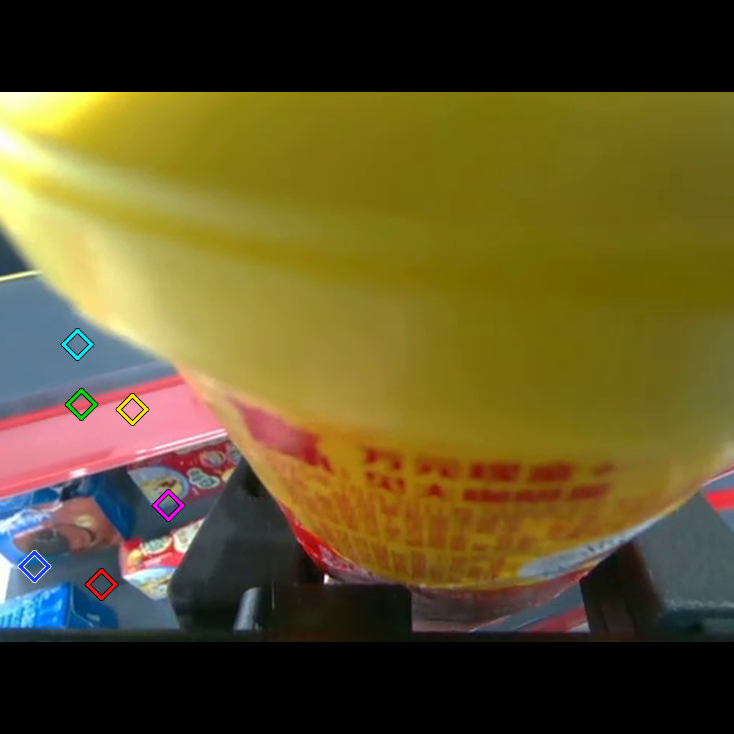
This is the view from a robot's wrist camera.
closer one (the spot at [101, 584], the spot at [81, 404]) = The spot at [81, 404]
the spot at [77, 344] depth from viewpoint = 285 millimetres
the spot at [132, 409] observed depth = 263 millimetres
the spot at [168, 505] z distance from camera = 661 millimetres
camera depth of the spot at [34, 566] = 630 millimetres
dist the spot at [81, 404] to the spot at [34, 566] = 504 millimetres
